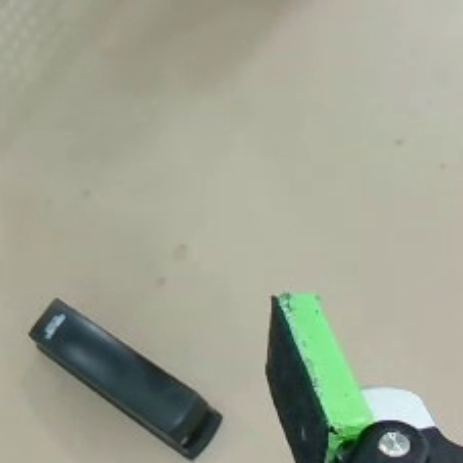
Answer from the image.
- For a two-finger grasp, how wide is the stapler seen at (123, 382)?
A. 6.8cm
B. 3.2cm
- B. 3.2cm
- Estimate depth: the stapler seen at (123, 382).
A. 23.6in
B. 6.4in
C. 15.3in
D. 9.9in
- C. 15.3in
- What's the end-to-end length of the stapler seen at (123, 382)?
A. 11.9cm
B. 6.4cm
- A. 11.9cm
